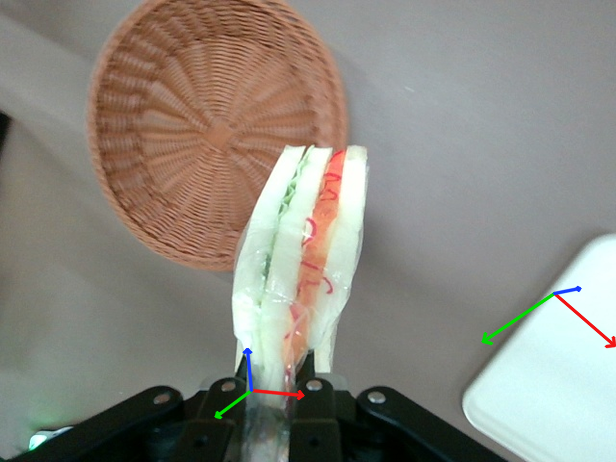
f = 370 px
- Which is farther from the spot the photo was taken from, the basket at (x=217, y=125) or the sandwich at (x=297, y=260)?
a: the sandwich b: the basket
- b
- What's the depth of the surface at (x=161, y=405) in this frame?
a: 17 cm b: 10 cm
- b
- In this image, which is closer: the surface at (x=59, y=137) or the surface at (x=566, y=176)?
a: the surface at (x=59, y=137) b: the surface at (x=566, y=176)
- b
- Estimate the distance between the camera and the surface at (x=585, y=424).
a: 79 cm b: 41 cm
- b
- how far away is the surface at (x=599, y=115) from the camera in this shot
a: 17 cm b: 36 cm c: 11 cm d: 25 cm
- b
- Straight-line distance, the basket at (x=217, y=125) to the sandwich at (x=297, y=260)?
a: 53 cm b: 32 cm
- b
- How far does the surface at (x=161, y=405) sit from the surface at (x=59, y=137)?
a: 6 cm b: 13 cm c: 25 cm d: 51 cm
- d
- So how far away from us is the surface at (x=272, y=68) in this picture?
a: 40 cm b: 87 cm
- a
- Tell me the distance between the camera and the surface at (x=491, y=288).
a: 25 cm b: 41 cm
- b
